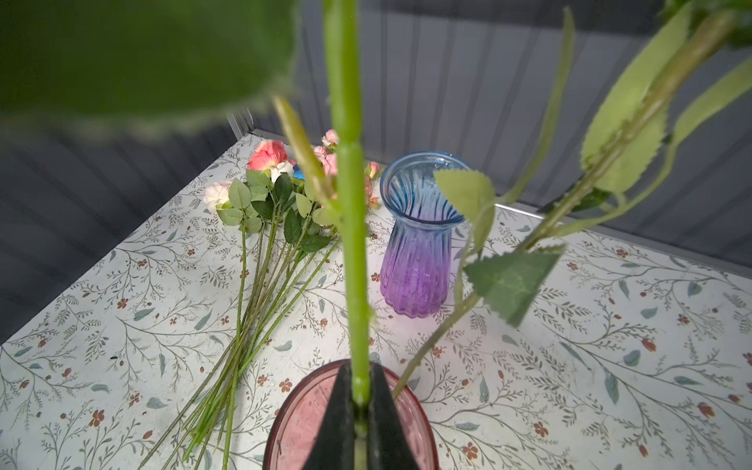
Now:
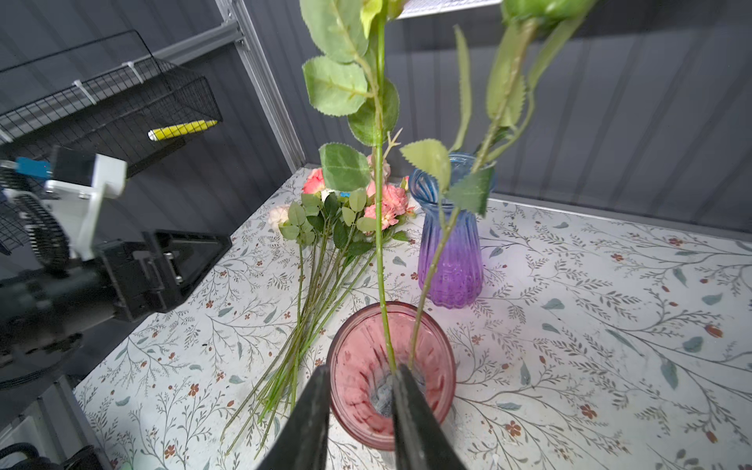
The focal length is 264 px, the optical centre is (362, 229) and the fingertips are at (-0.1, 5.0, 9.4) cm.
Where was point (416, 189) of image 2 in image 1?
[388, 191]
